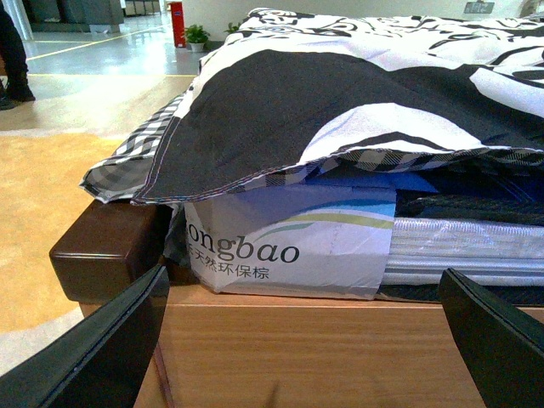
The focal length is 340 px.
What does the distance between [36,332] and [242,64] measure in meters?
0.801

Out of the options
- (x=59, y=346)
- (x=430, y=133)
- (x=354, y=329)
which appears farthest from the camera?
(x=354, y=329)

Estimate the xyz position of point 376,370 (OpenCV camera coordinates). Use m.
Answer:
(0.075, 0.115, 0.241)

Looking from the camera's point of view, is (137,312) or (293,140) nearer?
(137,312)

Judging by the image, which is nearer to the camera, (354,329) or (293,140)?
(293,140)

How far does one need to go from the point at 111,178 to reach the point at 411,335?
23.6 cm

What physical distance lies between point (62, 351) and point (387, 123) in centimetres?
16.3

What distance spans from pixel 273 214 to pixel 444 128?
0.100 m

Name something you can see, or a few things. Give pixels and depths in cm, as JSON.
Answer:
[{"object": "mattress label", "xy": [280, 246], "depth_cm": 19.0}]

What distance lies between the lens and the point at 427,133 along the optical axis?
0.171 m

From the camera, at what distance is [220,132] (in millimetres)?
194

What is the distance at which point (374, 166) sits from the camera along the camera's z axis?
16.8 cm

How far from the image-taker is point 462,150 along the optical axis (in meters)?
0.164

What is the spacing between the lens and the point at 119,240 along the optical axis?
188 mm

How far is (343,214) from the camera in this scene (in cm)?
18.3

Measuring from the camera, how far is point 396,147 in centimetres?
15.8

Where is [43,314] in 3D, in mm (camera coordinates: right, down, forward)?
(-526, 245, 775)

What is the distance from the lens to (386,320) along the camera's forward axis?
21.4 centimetres
